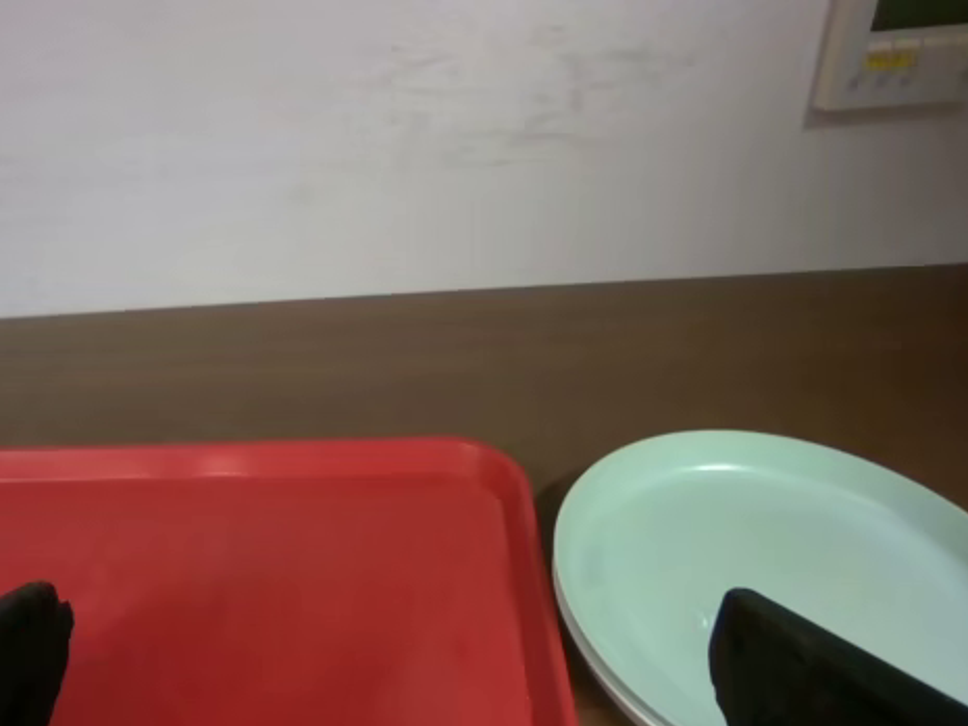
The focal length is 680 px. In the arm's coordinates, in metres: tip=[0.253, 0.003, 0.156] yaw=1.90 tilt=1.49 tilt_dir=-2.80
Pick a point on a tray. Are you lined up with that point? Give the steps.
Tray: at (300, 581)
Spot straight below the gripper: below the image
Offset right in the image ≈ -0.055 m
Offset up in the image ≈ 0.165 m
Image right, in the arm's axes = (cos(yaw), sin(yaw)) = (cos(1.90), sin(1.90)) = (-0.323, 0.946)
Image up, in the arm's axes = (-sin(yaw), cos(yaw)) = (-0.946, -0.323)
Move = offset right * image right + offset up * image up = -0.055 * (-0.323, 0.946) + 0.165 * (-0.946, -0.323) = (-0.138, -0.105) m
New position = tip + move = (0.253, 0.003) + (-0.138, -0.105) = (0.115, -0.102) m
Length of the move = sqrt((-0.138)^2 + (-0.105)^2) = 0.173 m
Lined up (within 0.02 m)? 0.173 >= 0.02, so no
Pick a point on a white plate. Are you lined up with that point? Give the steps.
White plate: at (708, 512)
Spot straight below the gripper: below the image
Offset right in the image ≈ 0.145 m
Offset up in the image ≈ 0.190 m
Image right, in the arm's axes = (cos(yaw), sin(yaw)) = (cos(1.90), sin(1.90)) = (-0.323, 0.946)
Image up, in the arm's axes = (-sin(yaw), cos(yaw)) = (-0.946, -0.323)
Move = offset right * image right + offset up * image up = 0.145 * (-0.323, 0.946) + 0.190 * (-0.946, -0.323) = (-0.227, 0.076) m
New position = tip + move = (0.253, 0.003) + (-0.227, 0.076) = (0.026, 0.079) m
Length of the move = sqrt((-0.227)^2 + 0.076^2) = 0.239 m
Lined up (within 0.02 m)? 0.239 >= 0.02, so no
